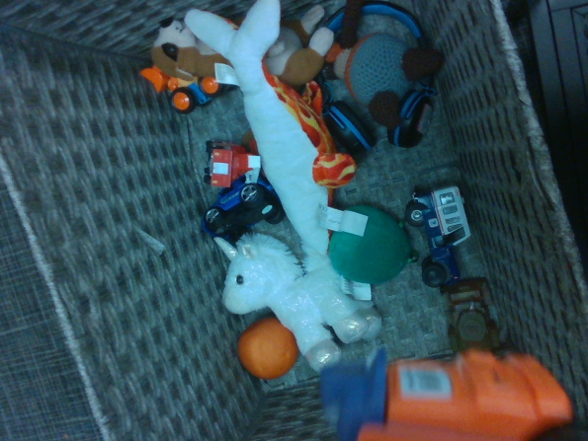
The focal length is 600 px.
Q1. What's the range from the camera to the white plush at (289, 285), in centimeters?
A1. Roughly 40.2 cm.

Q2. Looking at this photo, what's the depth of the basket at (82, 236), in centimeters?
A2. Depth: 29.6 cm.

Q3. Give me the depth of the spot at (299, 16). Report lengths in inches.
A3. 14.5 in from the camera.

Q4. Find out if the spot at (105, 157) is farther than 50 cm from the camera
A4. no

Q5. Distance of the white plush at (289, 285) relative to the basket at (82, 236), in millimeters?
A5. Roughly 151 mm.

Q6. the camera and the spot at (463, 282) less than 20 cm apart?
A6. no

